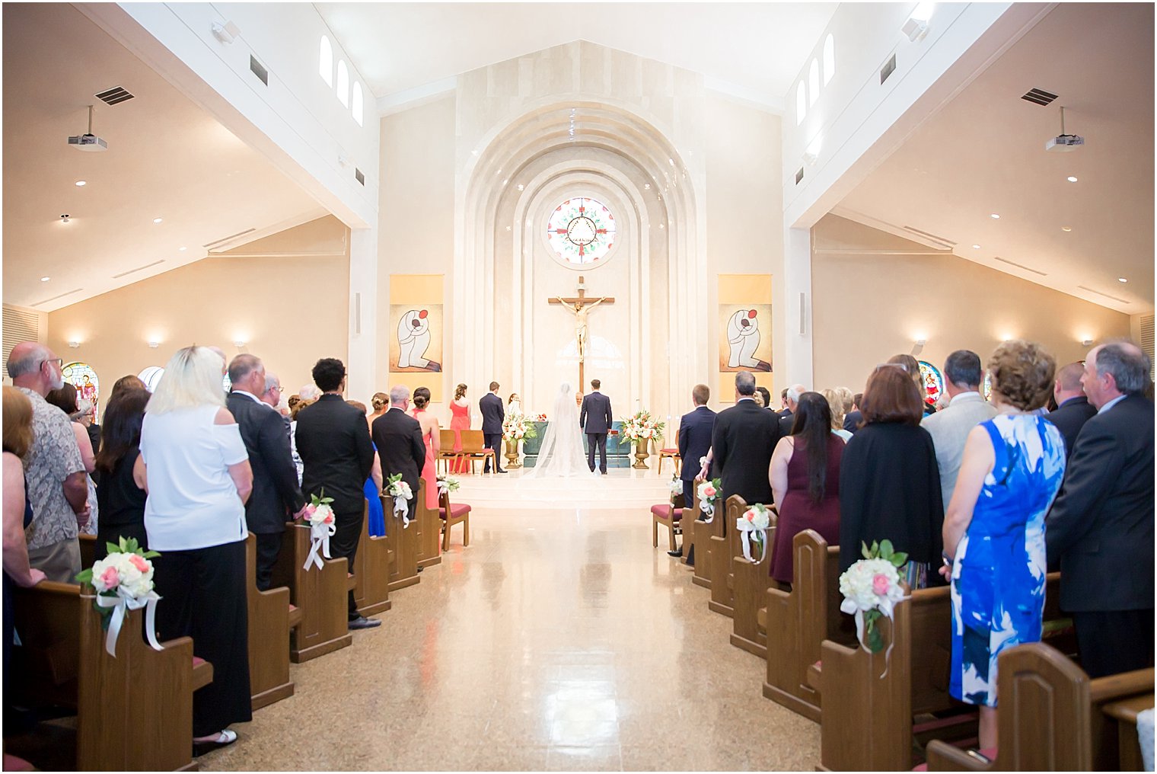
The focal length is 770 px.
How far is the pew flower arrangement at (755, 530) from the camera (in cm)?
460.2
